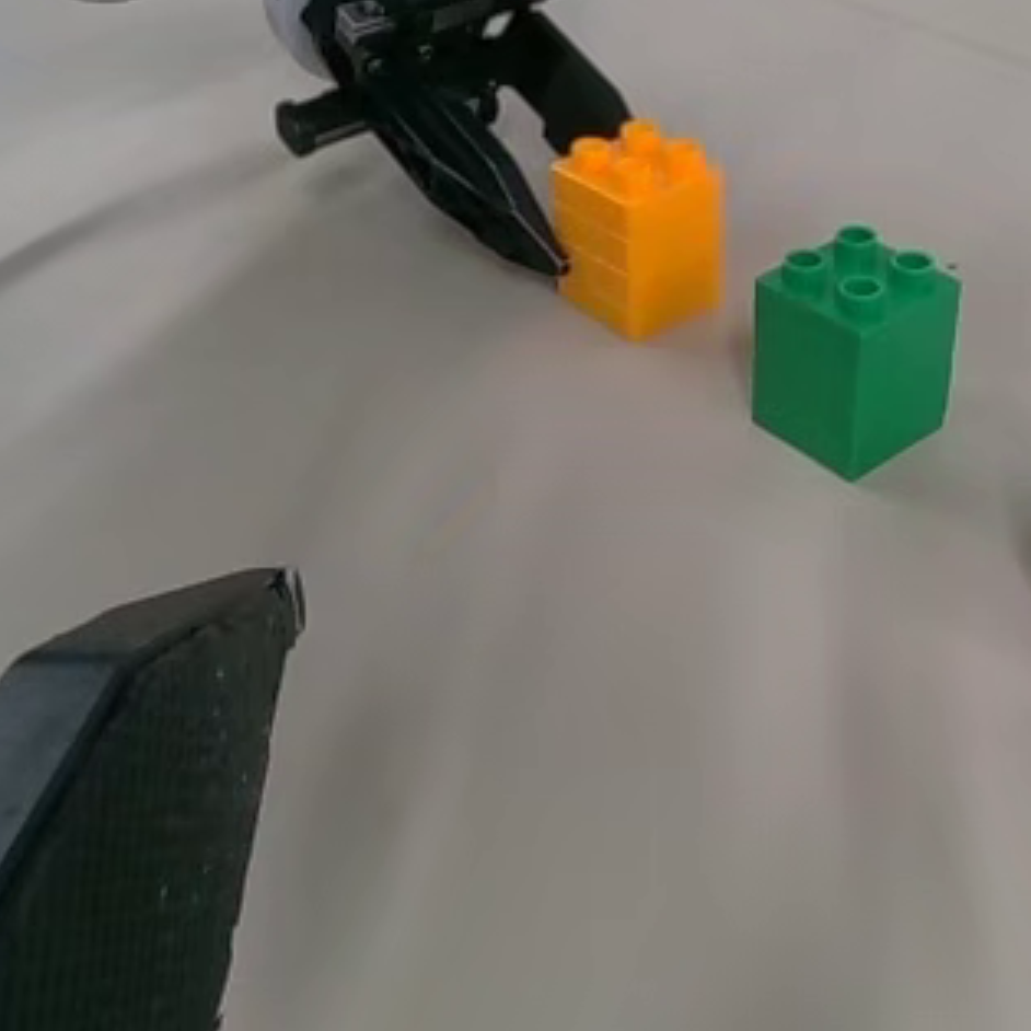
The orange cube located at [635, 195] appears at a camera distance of 31 cm.
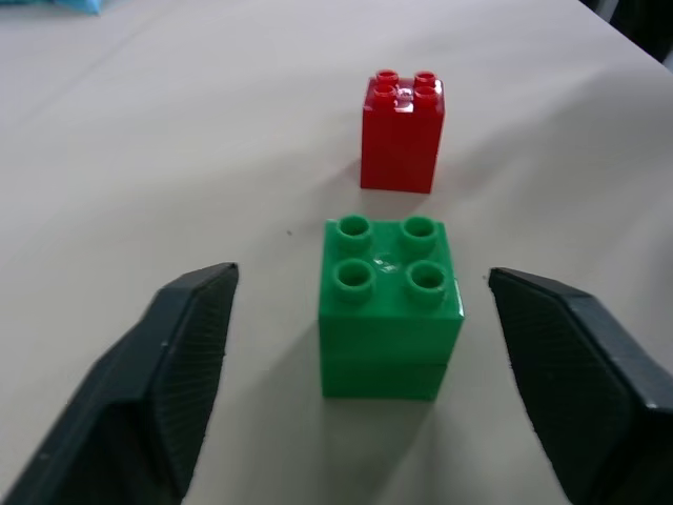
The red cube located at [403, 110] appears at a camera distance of 16 cm.
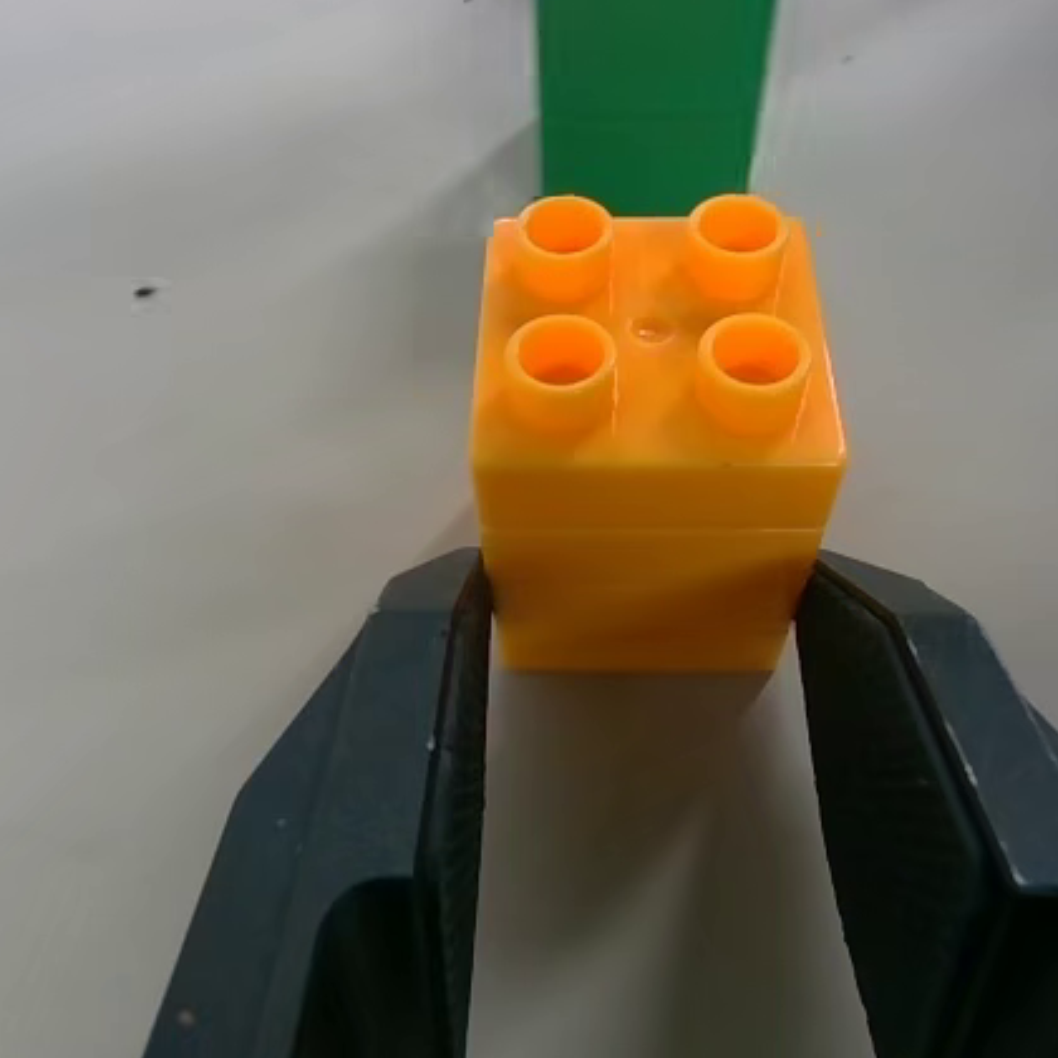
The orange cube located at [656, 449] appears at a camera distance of 8 cm.
